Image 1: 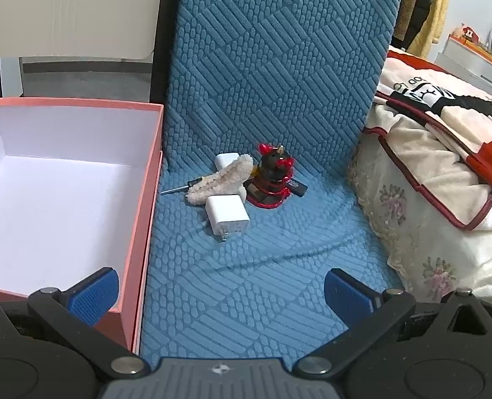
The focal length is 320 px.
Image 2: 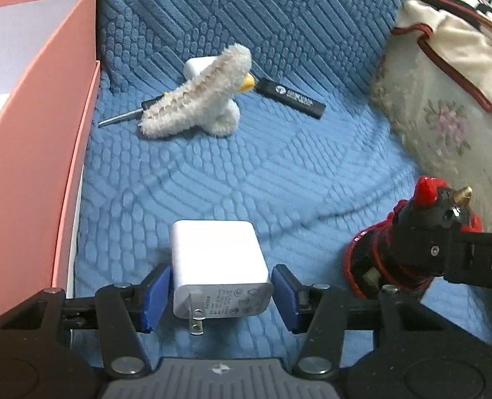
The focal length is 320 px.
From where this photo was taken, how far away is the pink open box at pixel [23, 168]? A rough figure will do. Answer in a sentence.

Relative to the camera, the pink open box at pixel [23, 168] sits at a depth of 11 centimetres.

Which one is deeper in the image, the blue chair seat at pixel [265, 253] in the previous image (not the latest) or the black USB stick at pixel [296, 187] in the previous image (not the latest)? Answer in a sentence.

Ranking the black USB stick at pixel [296, 187] in the previous image (not the latest) and the blue chair seat at pixel [265, 253] in the previous image (not the latest) by depth, the farther comes out as the black USB stick.

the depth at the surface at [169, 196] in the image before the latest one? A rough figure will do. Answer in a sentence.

The camera is separated from the surface at [169, 196] in the image before the latest one by 48 centimetres.

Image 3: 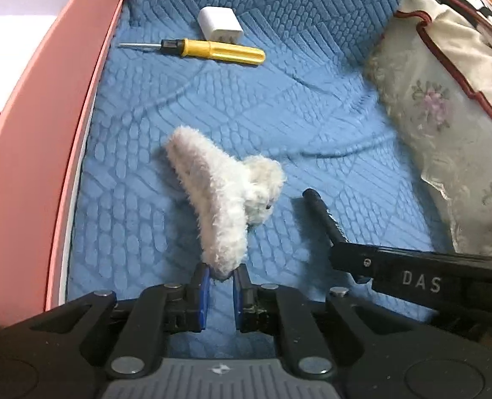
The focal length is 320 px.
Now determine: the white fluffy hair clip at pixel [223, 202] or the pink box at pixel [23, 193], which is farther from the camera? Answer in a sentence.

Of the white fluffy hair clip at pixel [223, 202] and the pink box at pixel [23, 193], the one sitting further away is the white fluffy hair clip.

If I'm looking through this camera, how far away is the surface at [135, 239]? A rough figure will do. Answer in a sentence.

The camera depth at the surface at [135, 239] is 19 centimetres.

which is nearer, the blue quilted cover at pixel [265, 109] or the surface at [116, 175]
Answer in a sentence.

Measured from the camera, the closer of the blue quilted cover at pixel [265, 109] and the surface at [116, 175] is the surface at [116, 175].

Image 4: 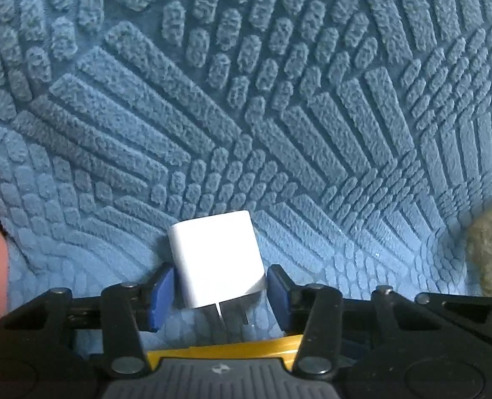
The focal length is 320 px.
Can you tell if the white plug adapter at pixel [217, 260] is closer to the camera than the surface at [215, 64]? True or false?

False.

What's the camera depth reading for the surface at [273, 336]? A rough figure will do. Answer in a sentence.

The camera is separated from the surface at [273, 336] by 17 centimetres.

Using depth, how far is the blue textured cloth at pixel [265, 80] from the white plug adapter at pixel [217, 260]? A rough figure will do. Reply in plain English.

Straight-line distance, the blue textured cloth at pixel [265, 80] to the white plug adapter at pixel [217, 260]: 9 centimetres.

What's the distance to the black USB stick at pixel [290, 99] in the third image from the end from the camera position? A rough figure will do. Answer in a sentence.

The distance between the lens and the black USB stick at pixel [290, 99] in the third image from the end is 35 centimetres.

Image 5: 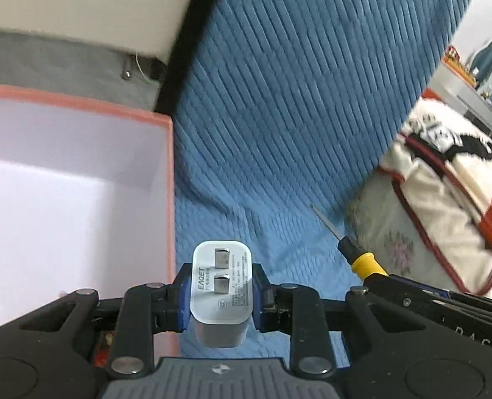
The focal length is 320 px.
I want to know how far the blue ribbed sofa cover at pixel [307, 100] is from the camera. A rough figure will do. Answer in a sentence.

The range from the camera to the blue ribbed sofa cover at pixel [307, 100] is 41 centimetres.

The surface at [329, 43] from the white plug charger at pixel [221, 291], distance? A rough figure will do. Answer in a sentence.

The surface at [329, 43] and the white plug charger at pixel [221, 291] are 34 centimetres apart.

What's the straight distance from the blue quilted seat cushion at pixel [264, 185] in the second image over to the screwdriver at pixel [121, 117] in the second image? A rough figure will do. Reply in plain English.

Straight-line distance, the blue quilted seat cushion at pixel [264, 185] in the second image to the screwdriver at pixel [121, 117] in the second image: 14 centimetres.

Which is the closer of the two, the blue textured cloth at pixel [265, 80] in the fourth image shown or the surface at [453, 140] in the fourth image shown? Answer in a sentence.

Of the two, the blue textured cloth at pixel [265, 80] in the fourth image shown and the surface at [453, 140] in the fourth image shown, the one nearest the camera is the blue textured cloth at pixel [265, 80] in the fourth image shown.

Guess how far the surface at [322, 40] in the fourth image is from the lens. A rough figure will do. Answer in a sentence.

The camera depth at the surface at [322, 40] in the fourth image is 9 centimetres.

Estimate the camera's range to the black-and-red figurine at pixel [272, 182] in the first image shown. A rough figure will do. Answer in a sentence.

In camera coordinates, the black-and-red figurine at pixel [272, 182] in the first image shown has a depth of 50 centimetres.

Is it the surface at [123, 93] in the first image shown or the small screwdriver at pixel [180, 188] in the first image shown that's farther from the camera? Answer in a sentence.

From the camera's viewpoint, the farther of the surface at [123, 93] in the first image shown and the small screwdriver at pixel [180, 188] in the first image shown is the surface at [123, 93] in the first image shown.

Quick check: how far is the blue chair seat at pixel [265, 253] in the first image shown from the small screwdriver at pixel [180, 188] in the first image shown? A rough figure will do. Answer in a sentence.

Measured in 3D, the distance from the blue chair seat at pixel [265, 253] in the first image shown to the small screwdriver at pixel [180, 188] in the first image shown is 17 centimetres.

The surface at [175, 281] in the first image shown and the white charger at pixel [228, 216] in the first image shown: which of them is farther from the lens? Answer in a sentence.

Checking the surface at [175, 281] in the first image shown against the white charger at pixel [228, 216] in the first image shown, the farther from the camera turns out to be the white charger at pixel [228, 216] in the first image shown.

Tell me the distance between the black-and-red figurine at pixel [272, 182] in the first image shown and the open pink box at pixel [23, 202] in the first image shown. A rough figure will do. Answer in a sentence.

The vector from the black-and-red figurine at pixel [272, 182] in the first image shown to the open pink box at pixel [23, 202] in the first image shown has a length of 39 centimetres.

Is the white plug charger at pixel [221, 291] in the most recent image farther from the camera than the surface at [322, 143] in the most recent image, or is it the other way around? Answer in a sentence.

Between the surface at [322, 143] in the most recent image and the white plug charger at pixel [221, 291] in the most recent image, the one that lies farther from the camera is the surface at [322, 143] in the most recent image.

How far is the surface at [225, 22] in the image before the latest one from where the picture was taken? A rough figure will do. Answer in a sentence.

The camera is separated from the surface at [225, 22] in the image before the latest one by 8 centimetres.

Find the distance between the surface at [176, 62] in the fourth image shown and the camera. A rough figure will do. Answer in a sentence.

The estimated depth of the surface at [176, 62] in the fourth image shown from the camera is 9 centimetres.

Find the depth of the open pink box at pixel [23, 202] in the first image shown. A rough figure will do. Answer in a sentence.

From where the picture was taken, the open pink box at pixel [23, 202] in the first image shown is about 40 centimetres away.

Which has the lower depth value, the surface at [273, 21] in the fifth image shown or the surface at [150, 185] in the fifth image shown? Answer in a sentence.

Of the surface at [273, 21] in the fifth image shown and the surface at [150, 185] in the fifth image shown, the lower depth value goes to the surface at [273, 21] in the fifth image shown.

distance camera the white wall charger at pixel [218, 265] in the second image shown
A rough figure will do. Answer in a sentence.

The distance between the lens and the white wall charger at pixel [218, 265] in the second image shown is 14 centimetres.

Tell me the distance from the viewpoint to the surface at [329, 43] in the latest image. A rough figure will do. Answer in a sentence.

In camera coordinates, the surface at [329, 43] in the latest image has a depth of 36 centimetres.

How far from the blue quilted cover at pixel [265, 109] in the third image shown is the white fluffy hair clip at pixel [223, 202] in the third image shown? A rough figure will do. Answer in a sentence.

In the real scene, the white fluffy hair clip at pixel [223, 202] in the third image shown and the blue quilted cover at pixel [265, 109] in the third image shown are separated by 16 centimetres, point to point.

